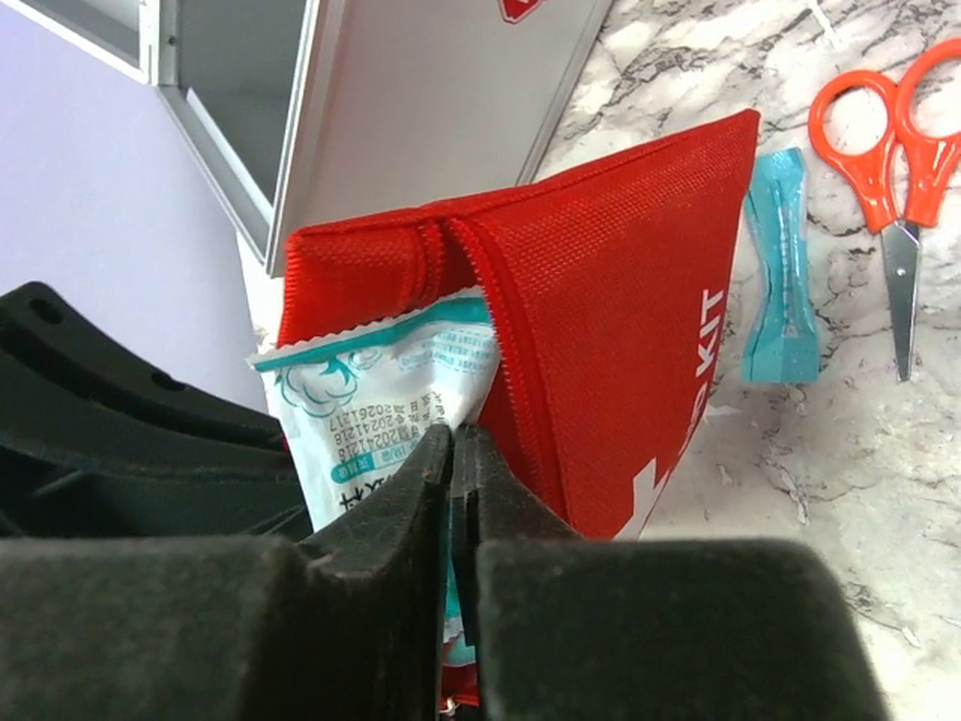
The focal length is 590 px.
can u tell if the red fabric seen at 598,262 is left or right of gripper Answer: Right
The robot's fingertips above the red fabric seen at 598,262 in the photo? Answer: No
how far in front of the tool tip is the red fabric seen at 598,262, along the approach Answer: 0.4 in
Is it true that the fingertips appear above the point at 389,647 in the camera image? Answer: Yes
